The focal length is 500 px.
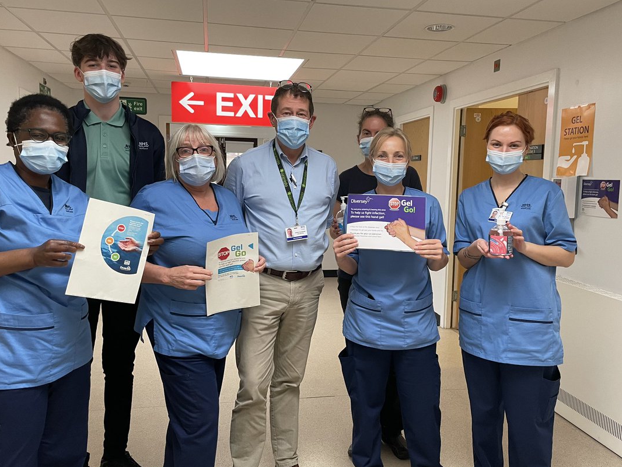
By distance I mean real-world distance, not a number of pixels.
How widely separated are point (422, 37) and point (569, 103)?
1.14 meters

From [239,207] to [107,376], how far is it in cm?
97

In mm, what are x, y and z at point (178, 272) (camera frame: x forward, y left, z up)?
(1663, 439, -129)

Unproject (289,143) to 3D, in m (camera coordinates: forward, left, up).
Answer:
(2.08, 0.09, 0.37)

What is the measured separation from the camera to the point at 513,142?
6.61 ft

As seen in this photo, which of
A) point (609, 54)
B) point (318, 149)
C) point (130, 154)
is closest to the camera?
point (130, 154)

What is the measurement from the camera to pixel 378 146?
2092mm

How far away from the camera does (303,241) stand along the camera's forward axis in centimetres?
206

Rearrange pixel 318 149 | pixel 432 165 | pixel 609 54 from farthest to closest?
pixel 318 149 → pixel 432 165 → pixel 609 54

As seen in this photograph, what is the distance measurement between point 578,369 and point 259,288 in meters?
2.20

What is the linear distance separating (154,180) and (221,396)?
5.77 ft

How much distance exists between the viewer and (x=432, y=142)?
537 centimetres

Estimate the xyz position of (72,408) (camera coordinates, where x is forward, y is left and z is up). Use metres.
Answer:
(1.62, 0.77, -0.57)

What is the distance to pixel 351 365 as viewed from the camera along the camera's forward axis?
2.19m

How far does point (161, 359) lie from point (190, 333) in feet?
0.52

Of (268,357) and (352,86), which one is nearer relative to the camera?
(268,357)

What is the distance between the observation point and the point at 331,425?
2975mm

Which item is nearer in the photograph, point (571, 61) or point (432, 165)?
point (571, 61)

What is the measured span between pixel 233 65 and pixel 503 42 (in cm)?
240

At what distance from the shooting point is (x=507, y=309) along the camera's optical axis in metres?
2.02

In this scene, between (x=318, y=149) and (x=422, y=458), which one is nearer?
(x=422, y=458)

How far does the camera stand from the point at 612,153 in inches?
116

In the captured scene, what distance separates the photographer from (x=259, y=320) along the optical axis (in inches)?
80.3
